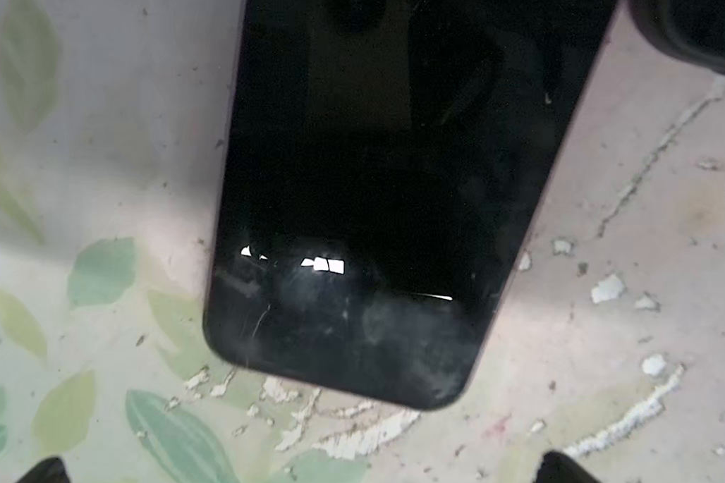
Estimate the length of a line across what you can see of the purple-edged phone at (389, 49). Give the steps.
True size ≈ 7.1 cm
Edges: (241, 27), (585, 79)
Size in the image = √((585 - 241)² + (79 - 27)²) = 348 px
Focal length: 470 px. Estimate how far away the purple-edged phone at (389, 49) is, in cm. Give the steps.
Distance = focal length × true size / size in the image = 470 × 7.1 / 348 = 9.6 cm
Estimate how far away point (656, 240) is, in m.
0.11
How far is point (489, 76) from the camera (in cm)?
9.8
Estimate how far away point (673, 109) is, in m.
0.10
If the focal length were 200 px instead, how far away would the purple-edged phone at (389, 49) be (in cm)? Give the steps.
Distance = focal length × true size / size in the image = 200 × 7.1 / 348 = 4.1 cm
